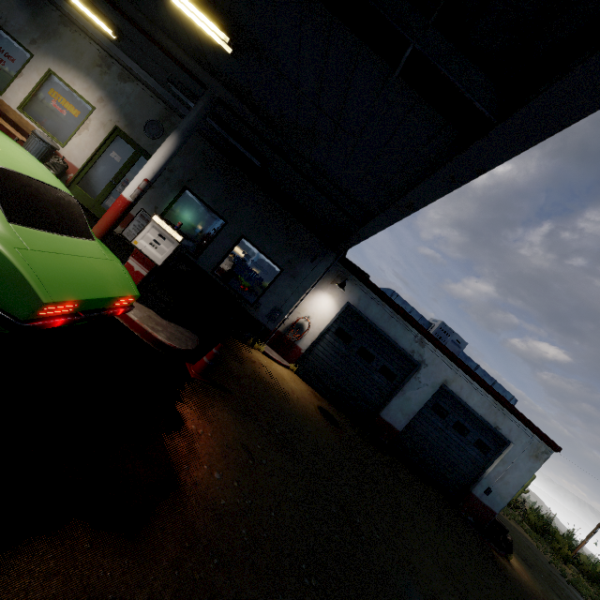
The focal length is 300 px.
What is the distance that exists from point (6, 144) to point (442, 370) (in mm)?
12101

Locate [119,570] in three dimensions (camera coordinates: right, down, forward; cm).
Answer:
(-134, 201, 223)

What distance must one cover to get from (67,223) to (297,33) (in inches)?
129

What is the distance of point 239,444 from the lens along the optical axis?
4.57m

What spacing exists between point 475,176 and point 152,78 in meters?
10.4

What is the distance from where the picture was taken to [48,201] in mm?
3322

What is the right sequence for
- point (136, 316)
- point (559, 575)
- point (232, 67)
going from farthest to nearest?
1. point (559, 575)
2. point (136, 316)
3. point (232, 67)

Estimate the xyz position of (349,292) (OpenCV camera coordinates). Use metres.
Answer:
(1.74, -0.25, 10.61)

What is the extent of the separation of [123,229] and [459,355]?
13.1 m

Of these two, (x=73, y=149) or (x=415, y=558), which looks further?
(x=73, y=149)

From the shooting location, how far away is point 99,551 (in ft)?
7.35

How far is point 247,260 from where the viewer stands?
9.59 meters

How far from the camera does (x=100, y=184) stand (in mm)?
9352

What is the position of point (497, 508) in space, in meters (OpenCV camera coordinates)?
(7.42, 7.84, 11.28)

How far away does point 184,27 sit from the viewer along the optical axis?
15.3 ft

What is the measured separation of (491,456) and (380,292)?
763 centimetres

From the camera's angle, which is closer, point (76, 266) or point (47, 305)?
point (47, 305)

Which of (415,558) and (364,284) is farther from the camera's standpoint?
(364,284)

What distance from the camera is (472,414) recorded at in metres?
11.2

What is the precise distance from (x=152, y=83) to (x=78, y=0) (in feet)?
6.91

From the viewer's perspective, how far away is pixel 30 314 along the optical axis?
8.41 ft

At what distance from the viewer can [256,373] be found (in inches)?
309

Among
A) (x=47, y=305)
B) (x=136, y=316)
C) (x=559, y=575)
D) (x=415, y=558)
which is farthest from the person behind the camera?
(x=559, y=575)
